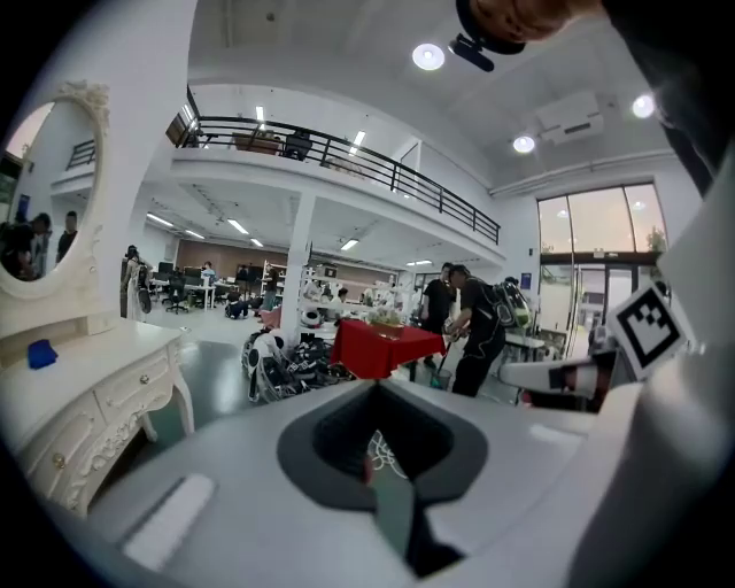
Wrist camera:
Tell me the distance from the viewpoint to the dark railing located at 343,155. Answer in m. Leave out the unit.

2.57

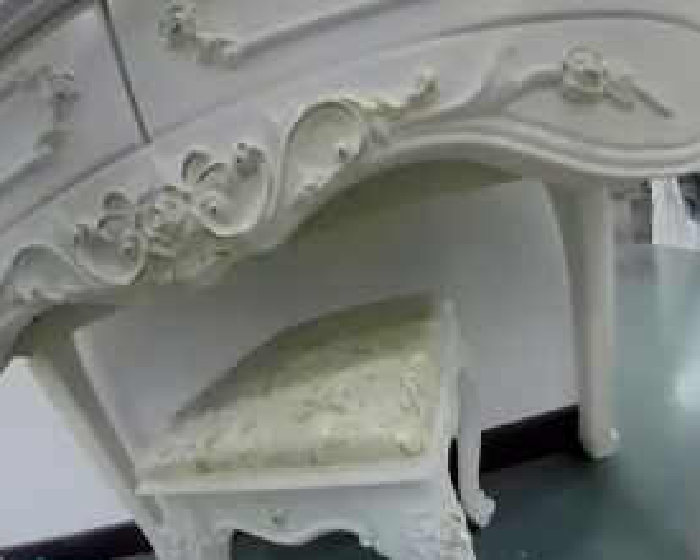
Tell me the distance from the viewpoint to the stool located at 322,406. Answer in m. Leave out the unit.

0.23

